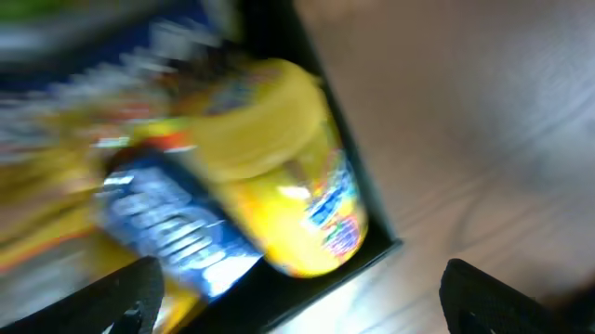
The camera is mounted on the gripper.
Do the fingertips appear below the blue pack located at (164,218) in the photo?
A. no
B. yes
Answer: B. yes
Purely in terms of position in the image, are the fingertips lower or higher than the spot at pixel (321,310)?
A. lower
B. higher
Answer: B. higher
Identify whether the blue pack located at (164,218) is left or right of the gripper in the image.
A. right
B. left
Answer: B. left
